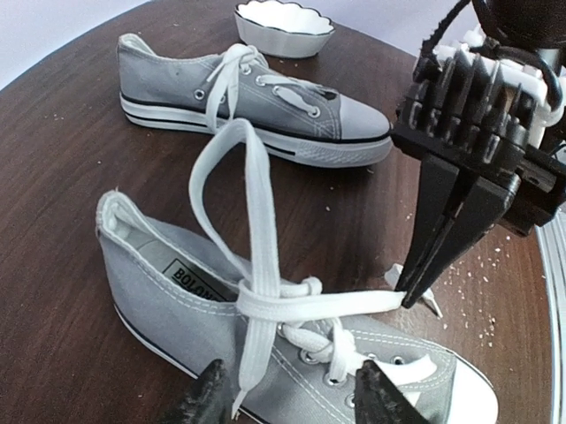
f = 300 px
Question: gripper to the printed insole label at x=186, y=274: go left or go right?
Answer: left

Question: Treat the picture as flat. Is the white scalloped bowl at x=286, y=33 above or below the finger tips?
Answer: above

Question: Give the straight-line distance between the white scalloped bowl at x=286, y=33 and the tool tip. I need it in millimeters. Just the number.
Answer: 355

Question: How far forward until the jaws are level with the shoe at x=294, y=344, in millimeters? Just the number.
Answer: 18

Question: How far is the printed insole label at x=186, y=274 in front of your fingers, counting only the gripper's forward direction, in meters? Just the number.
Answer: 0.041

